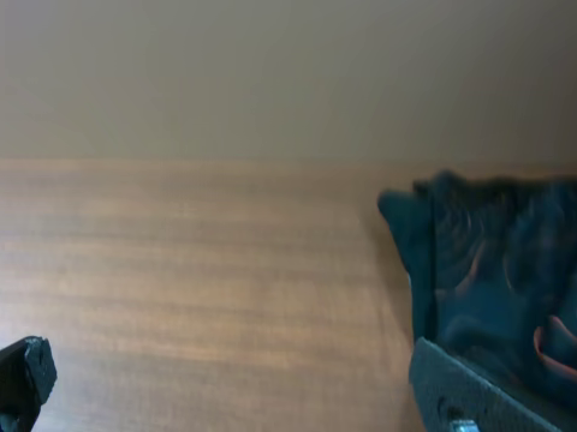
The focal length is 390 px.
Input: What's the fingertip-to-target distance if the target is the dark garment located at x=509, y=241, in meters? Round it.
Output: Looks like 0.39 m.
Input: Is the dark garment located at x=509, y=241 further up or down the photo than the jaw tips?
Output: In the photo, the dark garment located at x=509, y=241 appears further up.
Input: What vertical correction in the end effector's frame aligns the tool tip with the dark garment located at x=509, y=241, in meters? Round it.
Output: You'd move 0.11 m down.
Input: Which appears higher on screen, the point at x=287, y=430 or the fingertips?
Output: The fingertips are higher in the photo.
